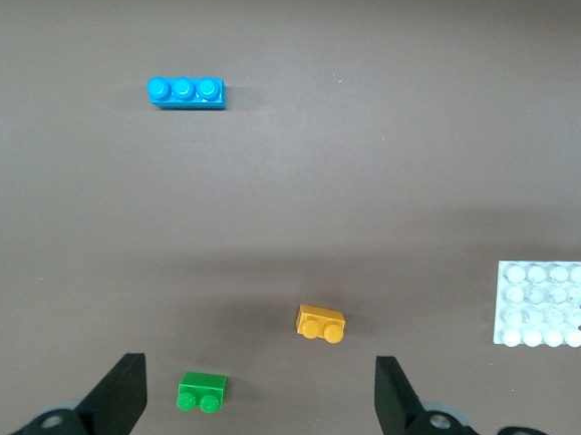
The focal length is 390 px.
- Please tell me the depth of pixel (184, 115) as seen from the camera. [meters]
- 0.539 meters
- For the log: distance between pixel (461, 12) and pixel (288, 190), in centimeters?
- 34.5 centimeters
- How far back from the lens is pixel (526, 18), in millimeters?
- 540 millimeters
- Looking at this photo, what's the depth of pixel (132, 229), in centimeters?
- 55.2 centimeters
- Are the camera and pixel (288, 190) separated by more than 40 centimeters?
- yes
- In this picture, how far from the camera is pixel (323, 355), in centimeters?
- 58.0 centimeters
